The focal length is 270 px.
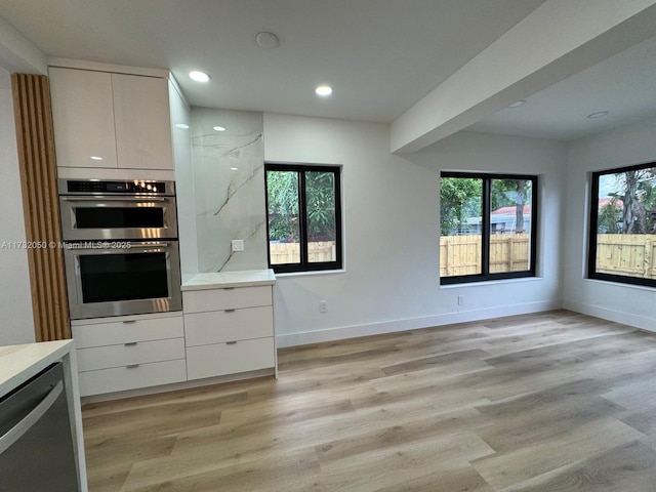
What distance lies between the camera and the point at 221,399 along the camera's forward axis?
215 centimetres

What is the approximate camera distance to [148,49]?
6.10 ft

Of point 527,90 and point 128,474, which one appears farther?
point 527,90

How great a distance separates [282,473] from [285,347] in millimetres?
1602

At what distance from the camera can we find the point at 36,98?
187 cm

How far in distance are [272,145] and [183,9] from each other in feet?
4.70

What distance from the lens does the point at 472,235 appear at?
3.88 meters

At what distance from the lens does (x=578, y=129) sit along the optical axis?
353 cm

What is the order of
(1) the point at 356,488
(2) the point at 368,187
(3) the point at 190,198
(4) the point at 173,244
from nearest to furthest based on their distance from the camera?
1. (1) the point at 356,488
2. (4) the point at 173,244
3. (3) the point at 190,198
4. (2) the point at 368,187

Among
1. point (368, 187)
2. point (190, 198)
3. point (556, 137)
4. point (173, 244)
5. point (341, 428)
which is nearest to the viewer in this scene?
point (341, 428)

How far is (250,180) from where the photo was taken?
2879mm

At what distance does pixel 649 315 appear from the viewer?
329 centimetres

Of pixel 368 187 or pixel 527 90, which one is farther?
pixel 368 187

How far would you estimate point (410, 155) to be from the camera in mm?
3365

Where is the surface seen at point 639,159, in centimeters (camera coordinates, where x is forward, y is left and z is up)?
(329, -383, 107)

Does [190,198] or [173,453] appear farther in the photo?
[190,198]

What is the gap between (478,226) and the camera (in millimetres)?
3885

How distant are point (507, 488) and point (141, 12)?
327 centimetres

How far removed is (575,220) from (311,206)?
3.97 m

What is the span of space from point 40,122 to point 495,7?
3.04 m

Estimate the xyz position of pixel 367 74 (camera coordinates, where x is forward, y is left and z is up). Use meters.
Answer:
(2.18, -0.32, 1.40)

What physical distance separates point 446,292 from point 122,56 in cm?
406

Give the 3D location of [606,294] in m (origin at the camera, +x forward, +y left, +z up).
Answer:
(3.70, -3.85, -0.67)
